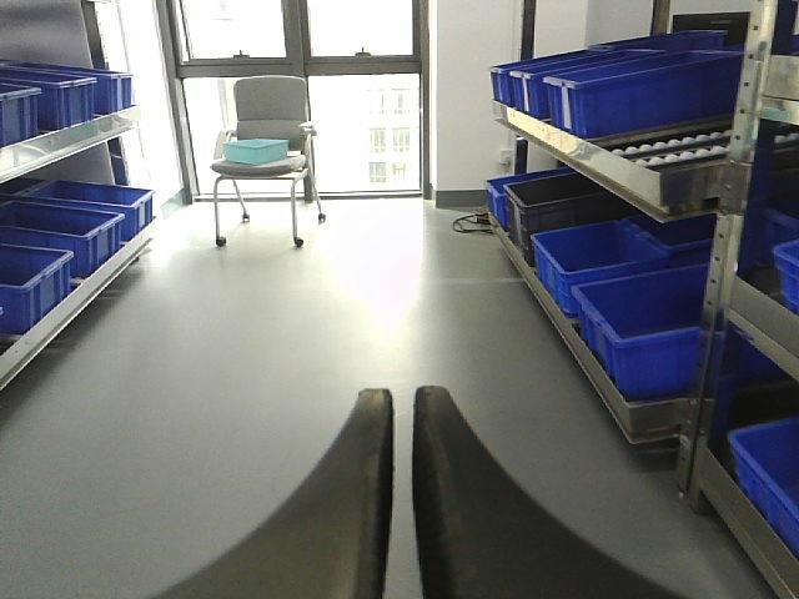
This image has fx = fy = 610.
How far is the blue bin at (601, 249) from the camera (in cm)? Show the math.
Physical size ≈ 34.9 cm
Opposite edges: (542, 281), (637, 230)
Size in the image = √((637 - 542)² + (281 - 230)²) = 108 px
Depth = focal length · physical size / size in the image = 610 · 34.9 / 108 = 197.1 cm
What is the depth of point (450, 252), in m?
3.225
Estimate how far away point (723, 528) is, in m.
1.358
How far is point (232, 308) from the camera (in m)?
2.635
